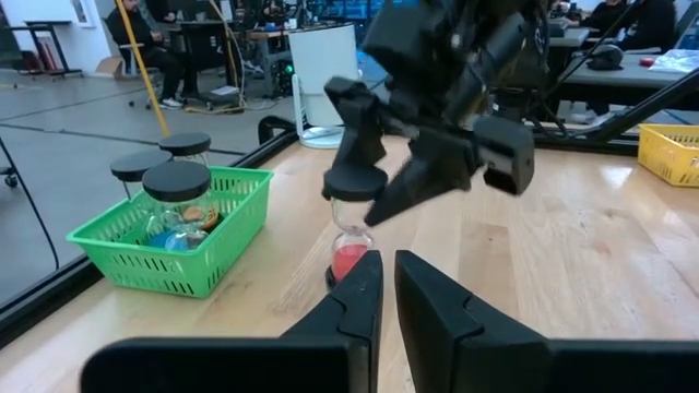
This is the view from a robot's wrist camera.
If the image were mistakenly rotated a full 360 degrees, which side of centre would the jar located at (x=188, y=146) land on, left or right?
left
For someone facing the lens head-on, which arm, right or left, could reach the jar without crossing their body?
right
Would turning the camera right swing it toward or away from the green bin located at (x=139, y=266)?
away from
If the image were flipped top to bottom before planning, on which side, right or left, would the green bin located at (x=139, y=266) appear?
left
